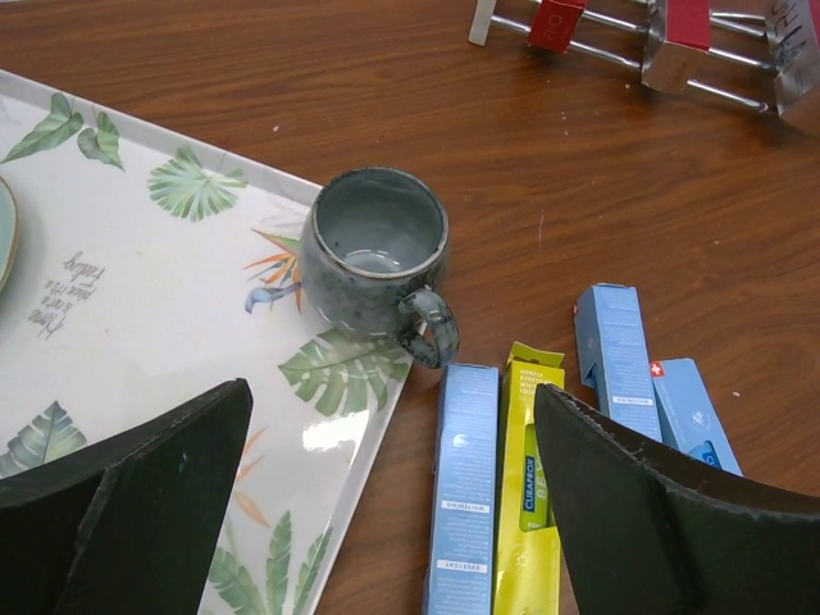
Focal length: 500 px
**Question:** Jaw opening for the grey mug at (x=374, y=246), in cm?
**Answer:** 8.7 cm

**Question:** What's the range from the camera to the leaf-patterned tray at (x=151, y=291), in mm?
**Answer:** 343 mm

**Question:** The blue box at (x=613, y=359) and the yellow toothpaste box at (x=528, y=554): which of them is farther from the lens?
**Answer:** The blue box

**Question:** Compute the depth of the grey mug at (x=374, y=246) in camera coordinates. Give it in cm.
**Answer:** 36.4 cm

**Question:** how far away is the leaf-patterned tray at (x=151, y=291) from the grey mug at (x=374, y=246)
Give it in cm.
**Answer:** 15.7 cm

